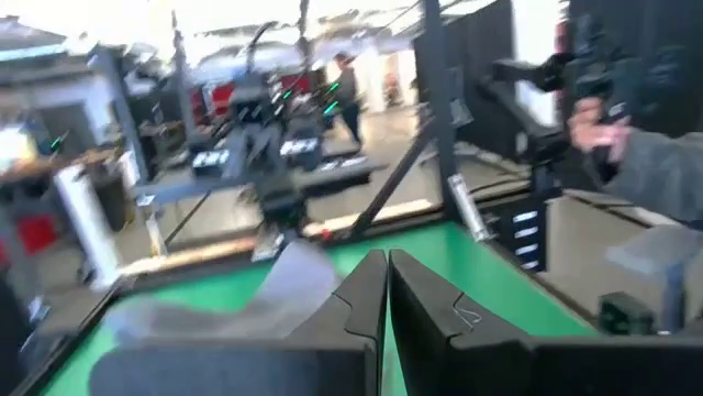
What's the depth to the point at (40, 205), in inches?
108.0 inches.
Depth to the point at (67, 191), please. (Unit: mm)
2585 millimetres.
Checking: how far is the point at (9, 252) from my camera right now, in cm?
228.9 centimetres.
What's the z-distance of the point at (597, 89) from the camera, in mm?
505 millimetres.
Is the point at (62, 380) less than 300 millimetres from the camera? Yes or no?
No.
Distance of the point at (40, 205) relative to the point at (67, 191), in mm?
389 millimetres.
